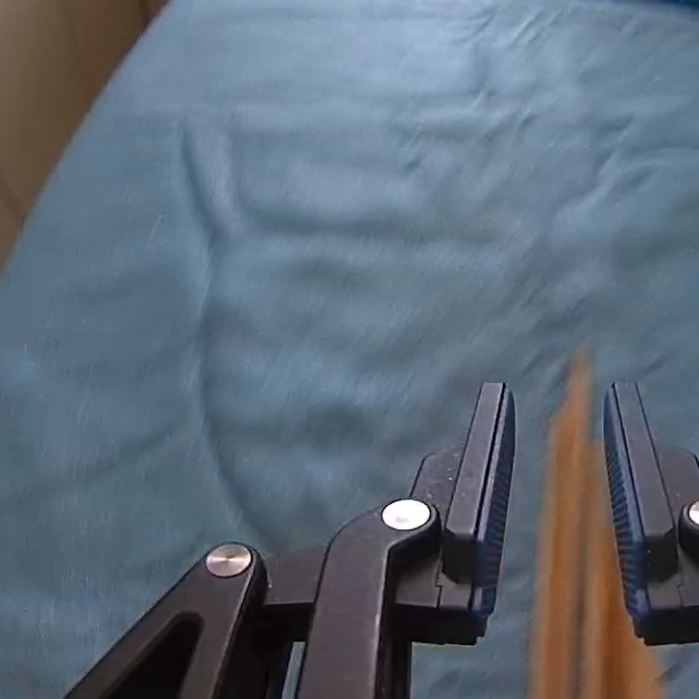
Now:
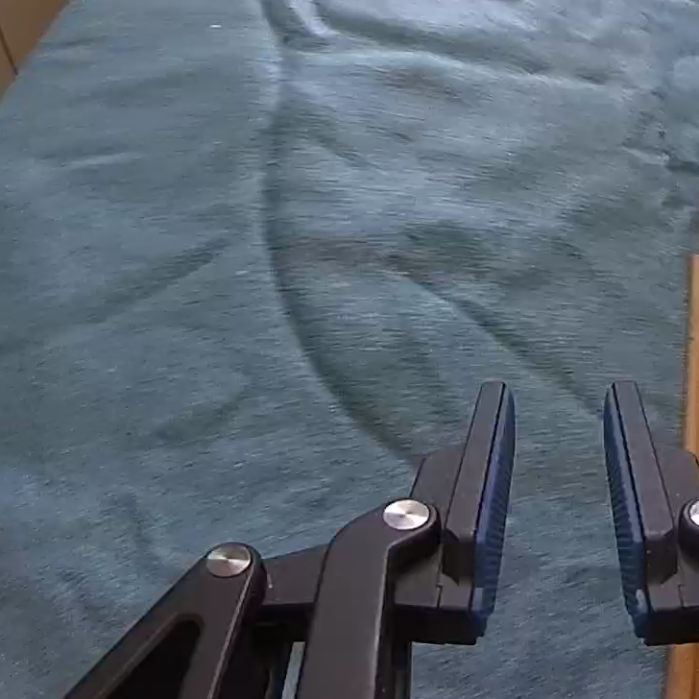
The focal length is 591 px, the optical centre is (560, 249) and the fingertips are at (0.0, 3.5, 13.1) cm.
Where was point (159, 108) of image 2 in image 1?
[118, 308]
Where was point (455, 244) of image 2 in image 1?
[346, 420]
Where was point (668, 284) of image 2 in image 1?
[532, 439]
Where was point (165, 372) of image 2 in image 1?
[140, 522]
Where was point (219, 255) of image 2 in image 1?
[172, 432]
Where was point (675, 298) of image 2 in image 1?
[537, 450]
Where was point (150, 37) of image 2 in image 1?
[105, 242]
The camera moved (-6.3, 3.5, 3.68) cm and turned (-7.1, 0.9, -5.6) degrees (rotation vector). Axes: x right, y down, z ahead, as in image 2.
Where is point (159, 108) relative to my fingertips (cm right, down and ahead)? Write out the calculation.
In image 1: (118, 308)
Lens distortion: too large to triangulate
Estimated depth ≈ 19.1 cm
Right of the camera ≈ -16.0 cm
Down from the camera ≈ -5.6 cm
From the fingertips = (right, down, depth) - fingertips = (-16.0, -5.6, 19.1) - (0.0, 3.5, 13.1) = (-16.0, -9.1, 6.0) cm
Would the fingertips close on that exact spot? no
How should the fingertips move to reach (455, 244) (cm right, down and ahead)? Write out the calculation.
In image 1: (346, 420)
Lens distortion: too large to triangulate
Estimated depth ≈ 20.1 cm
Right of the camera = (x - centre x) * depth / focal length = (455 - 560) * 20.1 / 591 = -3.6 cm
Down from the camera = (y - centre y) * depth / focal length = (244 - 249) * 20.1 / 591 = -0.2 cm
From the fingertips = (right, down, depth) - fingertips = (-3.6, -0.2, 20.1) - (0.0, 3.5, 13.1) = (-3.6, -3.7, 7.0) cm
Would the fingertips close on that exact spot? no
